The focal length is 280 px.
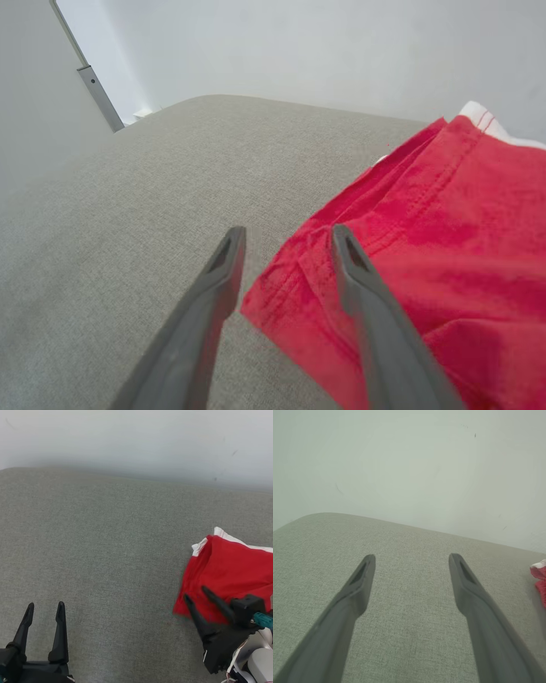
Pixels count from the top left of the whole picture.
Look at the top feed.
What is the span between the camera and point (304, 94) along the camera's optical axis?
23.91 inches

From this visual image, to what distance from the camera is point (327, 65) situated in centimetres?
54.0

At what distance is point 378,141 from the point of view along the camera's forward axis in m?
0.277

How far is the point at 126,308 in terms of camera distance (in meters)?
0.191

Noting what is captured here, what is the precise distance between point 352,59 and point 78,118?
2.479ft

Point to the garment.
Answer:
(474, 227)

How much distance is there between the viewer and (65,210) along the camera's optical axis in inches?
12.45

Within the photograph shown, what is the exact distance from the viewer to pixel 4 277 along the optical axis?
0.840 feet

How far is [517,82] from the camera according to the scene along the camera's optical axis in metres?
0.366

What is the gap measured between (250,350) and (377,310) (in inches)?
3.95

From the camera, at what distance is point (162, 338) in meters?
0.067

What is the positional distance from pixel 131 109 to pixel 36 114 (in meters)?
0.353

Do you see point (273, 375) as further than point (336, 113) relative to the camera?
No

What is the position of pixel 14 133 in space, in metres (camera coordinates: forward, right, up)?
(0.711, -0.618, 0.170)

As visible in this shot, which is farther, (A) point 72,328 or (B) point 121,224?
(B) point 121,224

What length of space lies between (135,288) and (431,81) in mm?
494

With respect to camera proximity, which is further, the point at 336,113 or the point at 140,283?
the point at 336,113

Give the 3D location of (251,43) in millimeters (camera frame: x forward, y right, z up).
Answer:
(628, -46, 345)
